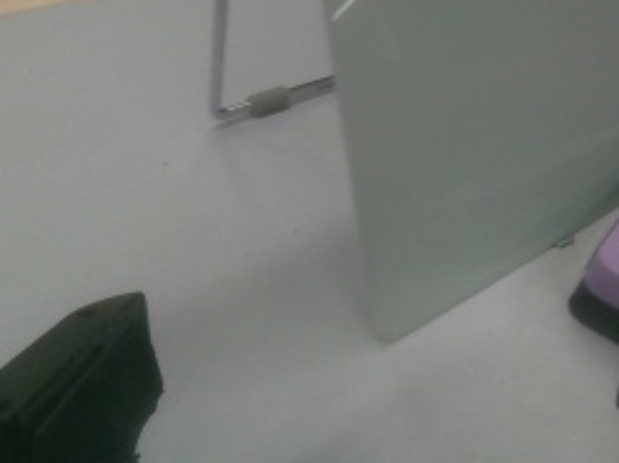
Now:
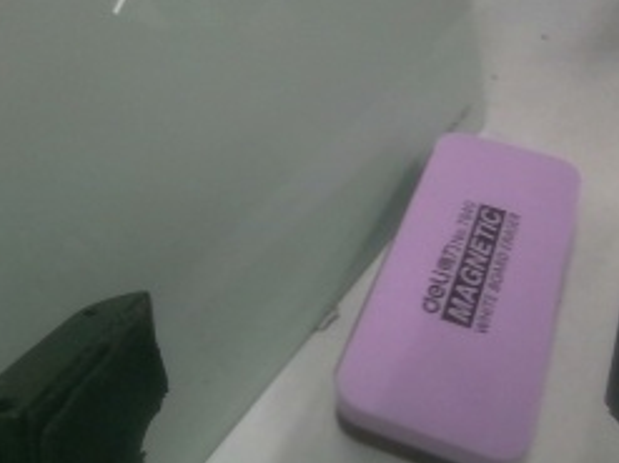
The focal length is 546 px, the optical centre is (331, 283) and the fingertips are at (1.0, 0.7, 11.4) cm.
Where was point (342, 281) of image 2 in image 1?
[580, 220]
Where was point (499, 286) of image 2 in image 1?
out of view
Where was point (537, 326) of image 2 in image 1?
out of view
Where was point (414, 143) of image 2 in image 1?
out of view
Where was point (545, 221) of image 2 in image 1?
out of view
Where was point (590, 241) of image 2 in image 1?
out of view
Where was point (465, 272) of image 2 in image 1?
out of view
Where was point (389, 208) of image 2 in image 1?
out of view
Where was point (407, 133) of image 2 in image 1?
out of view
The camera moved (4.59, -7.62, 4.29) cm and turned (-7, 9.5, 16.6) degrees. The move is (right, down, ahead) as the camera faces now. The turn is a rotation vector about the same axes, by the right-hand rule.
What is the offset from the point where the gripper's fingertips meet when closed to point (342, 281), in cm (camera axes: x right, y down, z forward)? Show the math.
Match in image 1: (580, 220)
Lens distortion: small
Corrected for the turn = (580, 220) rotated by (7, -9.5, -16.6) degrees = (448, 103)
Disparity in y = 103 - 281 = -178 px
Pixels from centre = 103 - 283 = -180 px
Depth = (focal length * move down - pixels from centre * move ahead) / disparity = (546 * (-7.62) - (-180) * 4.29) / (-178) = (-4160.52 - (-772.2)) / (-178) = -3388.32 / (-178) = 19.0 cm
Right of the camera = (x - centre x) * depth / focal length = (342 - 331) * 19.0 / 546 = 0.4 cm
Down from the camera = (y - centre y) * depth / focal length = (281 - 283) * 19.0 / 546 = -0.1 cm
From the fingertips = (right, down, depth) - fingertips = (0.4, -0.1, 19.0) - (1.0, 0.7, 11.4) = (-0.6, -0.8, 7.6) cm
Between the fingers? no
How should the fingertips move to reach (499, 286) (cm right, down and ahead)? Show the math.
Match in image 1: out of view, so can't triangulate
Estimated depth ~ 15.6 cm
Right of the camera = (x - centre x) * depth / focal length = (499 - 331) * 15.6 / 546 = 4.8 cm
Down from the camera = (y - centre y) * depth / focal length = (286 - 283) * 15.6 / 546 = 0.1 cm
From the fingertips = (right, down, depth) - fingertips = (4.8, 0.1, 15.6) - (1.0, 0.7, 11.4) = (3.8, -0.6, 4.2) cm
Between the fingers? no
